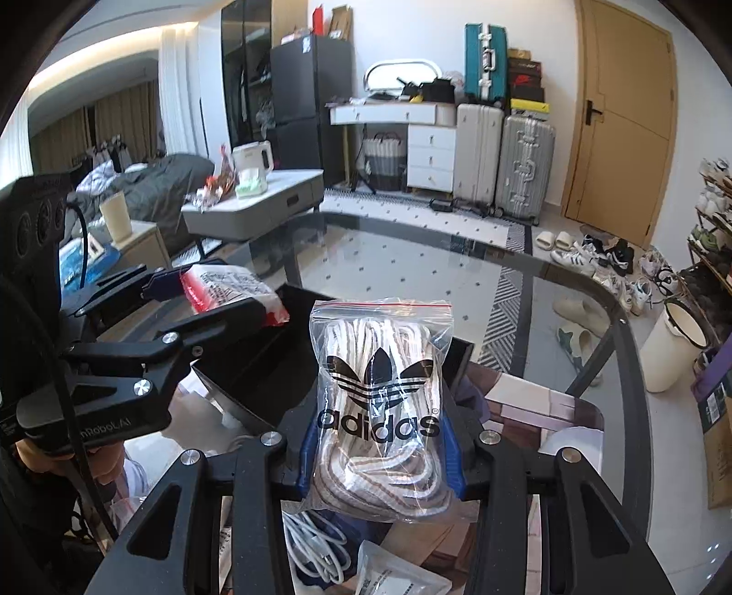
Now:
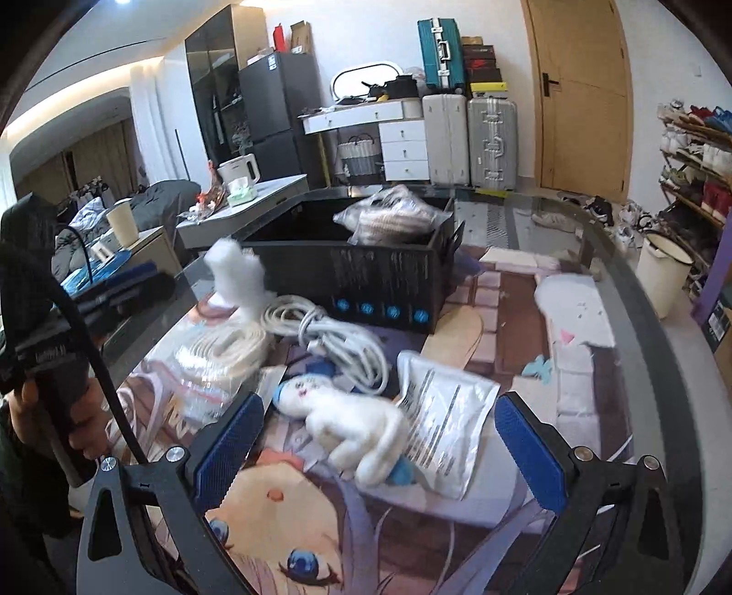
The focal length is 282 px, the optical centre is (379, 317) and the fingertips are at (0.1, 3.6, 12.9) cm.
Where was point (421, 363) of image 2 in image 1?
[379, 563]
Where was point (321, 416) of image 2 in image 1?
out of view
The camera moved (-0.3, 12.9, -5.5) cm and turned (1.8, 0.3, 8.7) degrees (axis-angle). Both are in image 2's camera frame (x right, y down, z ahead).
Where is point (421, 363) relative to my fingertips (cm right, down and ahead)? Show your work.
In image 1: (379, 563)
Lens distortion: too large to triangulate
Depth by eye ≈ 18.0 cm
Right of the camera = (x - centre x) × depth / focal length = (421 - 379) × 18.0 / 282 = 2.7 cm
Down from the camera = (y - centre y) × depth / focal length = (363 - 317) × 18.0 / 282 = 2.9 cm
From the fingertips = (right, down, depth) - fingertips = (2.7, 2.9, 18.0) - (0.1, 3.6, 12.9) = (2.6, -0.7, 5.1) cm
Between the fingers? no
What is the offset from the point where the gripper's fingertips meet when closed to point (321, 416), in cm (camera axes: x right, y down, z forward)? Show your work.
In image 1: out of view, so can't triangulate
Depth by eye ≈ 13.2 cm
Right of the camera ≈ -2.9 cm
Down from the camera ≈ 5.0 cm
From the fingertips = (right, down, depth) - fingertips = (-2.9, 5.0, 13.2) - (0.1, 3.6, 12.9) = (-3.0, 1.4, 0.3) cm
Between the fingers? maybe
